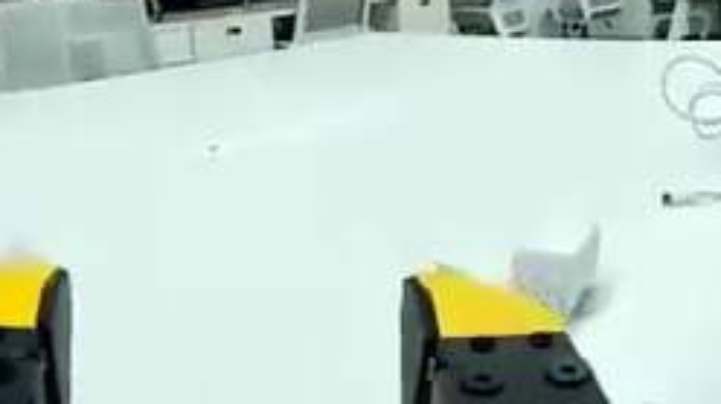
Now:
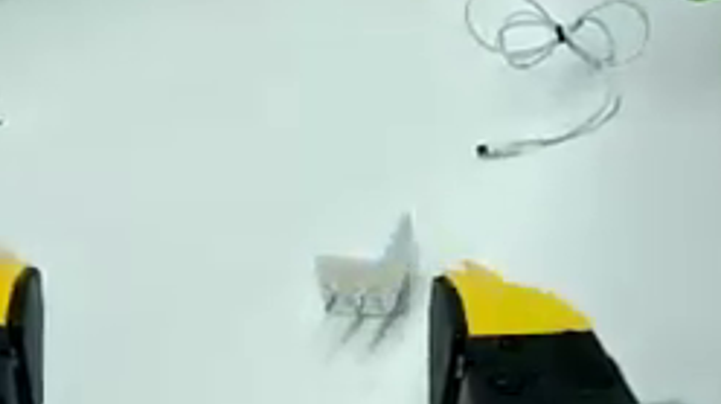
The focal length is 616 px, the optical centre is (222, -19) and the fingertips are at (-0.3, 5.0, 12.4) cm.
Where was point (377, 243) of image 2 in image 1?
[565, 243]
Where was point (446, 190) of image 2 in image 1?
[627, 227]
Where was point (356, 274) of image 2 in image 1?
[542, 270]
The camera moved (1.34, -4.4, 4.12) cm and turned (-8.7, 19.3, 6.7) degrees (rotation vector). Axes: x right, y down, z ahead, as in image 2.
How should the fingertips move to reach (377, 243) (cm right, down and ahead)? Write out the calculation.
Match in image 1: (565, 243)
Lens distortion: too large to triangulate
Estimated depth ≈ 23.7 cm
Right of the camera ≈ 6.5 cm
Down from the camera ≈ 11.1 cm
From the fingertips = (right, down, depth) - fingertips = (6.5, 11.1, 23.7) - (-0.3, 5.0, 12.4) = (6.8, 6.1, 11.3) cm
Between the fingers? no
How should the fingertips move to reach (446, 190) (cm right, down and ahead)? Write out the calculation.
Match in image 1: (627, 227)
Lens distortion: too large to triangulate
Estimated depth ≈ 31.7 cm
Right of the camera ≈ 12.7 cm
Down from the camera ≈ 11.8 cm
From the fingertips = (right, down, depth) - fingertips = (12.7, 11.8, 31.7) - (-0.3, 5.0, 12.4) = (13.0, 6.8, 19.3) cm
Between the fingers? no
